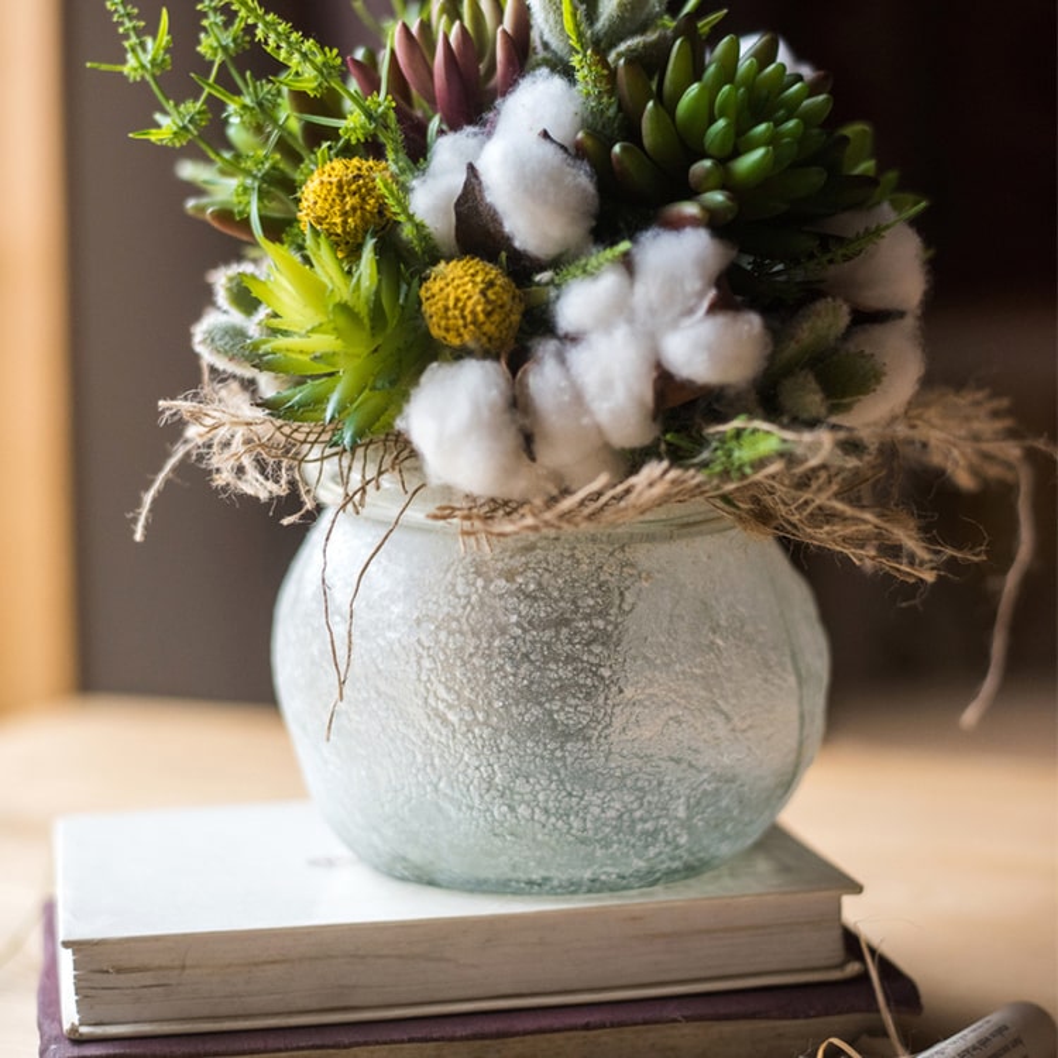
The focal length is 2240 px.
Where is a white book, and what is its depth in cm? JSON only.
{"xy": [394, 937], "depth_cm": 57.4}
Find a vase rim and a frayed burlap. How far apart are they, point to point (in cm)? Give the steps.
Vase rim: pixel (429, 497), depth ≈ 57.4 cm
Frayed burlap: pixel (763, 498), depth ≈ 56.2 cm
Offset in the image plane ≈ 8.5 cm
Depth offset = 57.4 - 56.2 = 1.2 cm
Distance = √(offset in the image plane² + depth offset²) = √(8.5² + 1.2²) = 8.6 cm
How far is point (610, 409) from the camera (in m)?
0.526
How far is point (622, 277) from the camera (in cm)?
52.5
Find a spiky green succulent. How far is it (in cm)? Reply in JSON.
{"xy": [734, 143], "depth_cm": 53.5}
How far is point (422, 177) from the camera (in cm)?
55.4
